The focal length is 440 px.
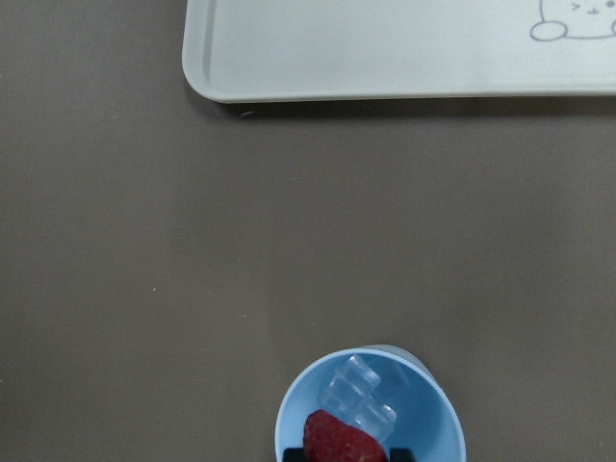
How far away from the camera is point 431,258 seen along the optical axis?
0.845ft

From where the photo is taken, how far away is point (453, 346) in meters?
0.250

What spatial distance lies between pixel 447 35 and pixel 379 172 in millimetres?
91

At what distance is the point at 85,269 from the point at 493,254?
0.271 m

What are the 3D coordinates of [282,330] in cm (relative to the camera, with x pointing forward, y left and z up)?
(27.5, 1.7, -6.3)

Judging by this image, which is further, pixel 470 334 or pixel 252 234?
pixel 252 234

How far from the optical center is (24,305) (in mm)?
326

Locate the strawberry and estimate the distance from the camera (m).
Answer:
[339,441], 0.135 m

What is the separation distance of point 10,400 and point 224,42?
0.299 metres

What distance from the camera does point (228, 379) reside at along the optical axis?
0.281 meters

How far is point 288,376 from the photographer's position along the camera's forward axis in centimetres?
27.1

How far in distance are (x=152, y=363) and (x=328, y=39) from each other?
24.1 centimetres

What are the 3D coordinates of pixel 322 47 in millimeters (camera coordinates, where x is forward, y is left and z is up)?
(286, -9, 117)

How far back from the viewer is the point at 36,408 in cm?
31.5

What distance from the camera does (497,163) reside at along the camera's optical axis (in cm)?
25.4

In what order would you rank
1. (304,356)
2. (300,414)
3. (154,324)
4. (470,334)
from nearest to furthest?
1. (300,414)
2. (470,334)
3. (304,356)
4. (154,324)

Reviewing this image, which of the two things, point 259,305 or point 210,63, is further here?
point 210,63

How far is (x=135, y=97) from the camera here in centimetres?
32.1
